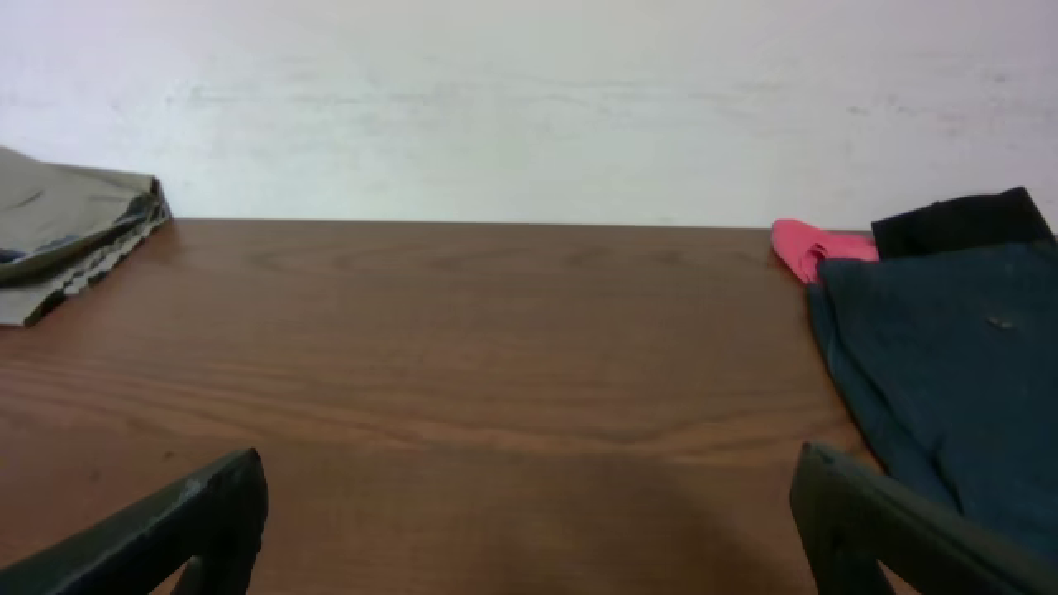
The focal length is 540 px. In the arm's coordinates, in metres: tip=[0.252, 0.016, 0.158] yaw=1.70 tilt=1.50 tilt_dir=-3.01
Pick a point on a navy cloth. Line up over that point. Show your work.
Navy cloth: pixel (934, 328)
Going straight down, the gripper lands: below the picture
Error right in the picture ≈ 0.298 m
Error up in the picture ≈ 0.272 m
Picture right, in the arm's axes = (cos(yaw), sin(yaw)) = (cos(1.70), sin(1.70)) = (-0.129, 0.992)
Picture up, in the arm's axes = (-sin(yaw), cos(yaw)) = (-0.992, -0.129)
Move = error right * picture right + error up * picture up = 0.298 * (-0.129, 0.992) + 0.272 * (-0.992, -0.129) = (-0.308, 0.261) m
New position = tip + move = (0.252, 0.016) + (-0.308, 0.261) = (-0.056, 0.277) m
Distance to move = sqrt((-0.308)^2 + 0.261^2) = 0.404 m
Lined up before moving (within 0.02 m)? 0.404 >= 0.02, so no
